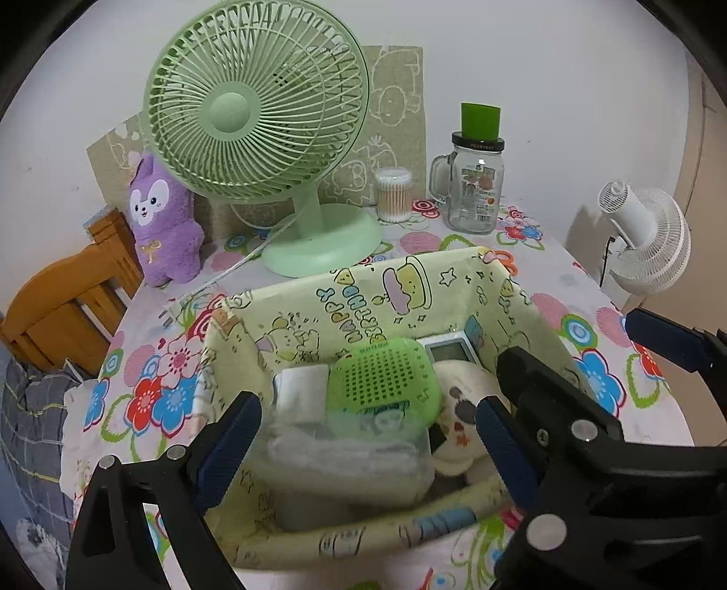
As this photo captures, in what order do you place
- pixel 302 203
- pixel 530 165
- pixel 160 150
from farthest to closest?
pixel 530 165, pixel 302 203, pixel 160 150

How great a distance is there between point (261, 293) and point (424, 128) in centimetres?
40.0

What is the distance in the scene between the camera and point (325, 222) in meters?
0.38

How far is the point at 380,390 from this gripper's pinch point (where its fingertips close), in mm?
43

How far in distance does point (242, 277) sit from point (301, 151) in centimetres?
21.1

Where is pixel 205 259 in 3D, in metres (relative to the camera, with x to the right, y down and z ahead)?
(-0.266, -0.095, 0.400)

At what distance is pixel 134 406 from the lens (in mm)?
221

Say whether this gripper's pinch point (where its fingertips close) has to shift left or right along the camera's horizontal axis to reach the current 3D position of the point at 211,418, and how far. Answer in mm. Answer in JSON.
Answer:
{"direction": "left", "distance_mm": 79}

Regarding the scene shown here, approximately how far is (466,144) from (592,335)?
0.27 metres

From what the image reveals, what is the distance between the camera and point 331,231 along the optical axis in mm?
364

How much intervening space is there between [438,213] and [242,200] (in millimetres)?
301

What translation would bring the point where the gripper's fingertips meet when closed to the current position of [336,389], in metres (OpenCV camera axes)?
(-0.020, 0.015, 0.055)

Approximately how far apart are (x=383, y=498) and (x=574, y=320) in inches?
10.88

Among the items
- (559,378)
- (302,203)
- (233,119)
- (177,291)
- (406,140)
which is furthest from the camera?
(406,140)

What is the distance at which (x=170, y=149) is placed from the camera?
7.10 inches

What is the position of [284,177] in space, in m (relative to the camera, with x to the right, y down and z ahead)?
(-0.074, -0.127, 0.223)

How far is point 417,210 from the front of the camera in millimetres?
434

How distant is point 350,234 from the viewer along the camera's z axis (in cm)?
35.6

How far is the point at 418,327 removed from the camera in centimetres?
21.7

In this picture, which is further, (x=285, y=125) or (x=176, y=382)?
(x=176, y=382)

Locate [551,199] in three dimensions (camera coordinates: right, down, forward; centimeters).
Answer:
(43.6, -27.9, 50.8)

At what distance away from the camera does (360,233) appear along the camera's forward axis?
360mm

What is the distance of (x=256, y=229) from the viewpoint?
439mm

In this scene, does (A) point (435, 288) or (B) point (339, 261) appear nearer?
(A) point (435, 288)

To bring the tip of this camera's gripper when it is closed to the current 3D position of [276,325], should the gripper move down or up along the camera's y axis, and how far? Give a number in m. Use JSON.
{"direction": "up", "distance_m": 0.029}

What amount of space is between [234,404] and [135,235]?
1.337 feet

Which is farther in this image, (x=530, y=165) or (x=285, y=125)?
(x=530, y=165)
